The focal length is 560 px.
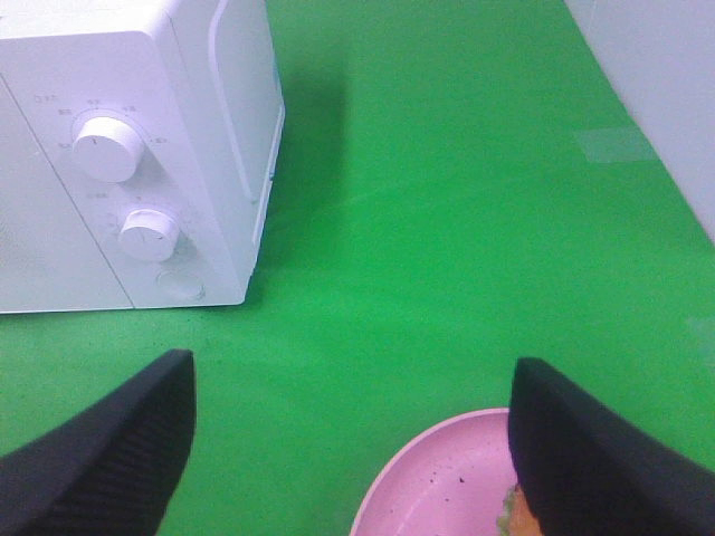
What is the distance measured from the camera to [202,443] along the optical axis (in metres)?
0.393

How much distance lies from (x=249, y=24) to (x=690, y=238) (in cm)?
43.5

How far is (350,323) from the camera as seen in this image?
455 millimetres

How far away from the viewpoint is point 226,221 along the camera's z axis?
1.351ft

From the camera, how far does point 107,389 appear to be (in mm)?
429

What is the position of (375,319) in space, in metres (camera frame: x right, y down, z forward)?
(0.015, 0.058, 0.456)

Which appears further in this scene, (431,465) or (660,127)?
(660,127)

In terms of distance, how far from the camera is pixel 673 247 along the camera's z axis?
485 millimetres

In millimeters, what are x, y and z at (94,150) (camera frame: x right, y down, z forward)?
(-154, -58, 330)

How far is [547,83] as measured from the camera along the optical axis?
675 millimetres

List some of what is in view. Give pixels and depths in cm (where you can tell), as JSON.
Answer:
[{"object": "burger", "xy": [511, 515]}, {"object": "pink speckled plate", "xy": [436, 481], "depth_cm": 35.7}]

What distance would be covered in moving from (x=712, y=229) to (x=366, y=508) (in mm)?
385

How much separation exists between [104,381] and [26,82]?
0.228 meters

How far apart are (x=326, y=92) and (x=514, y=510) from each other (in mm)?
543

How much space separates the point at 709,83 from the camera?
49.2 cm

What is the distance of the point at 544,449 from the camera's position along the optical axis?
0.363 feet

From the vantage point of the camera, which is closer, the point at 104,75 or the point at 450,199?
the point at 104,75
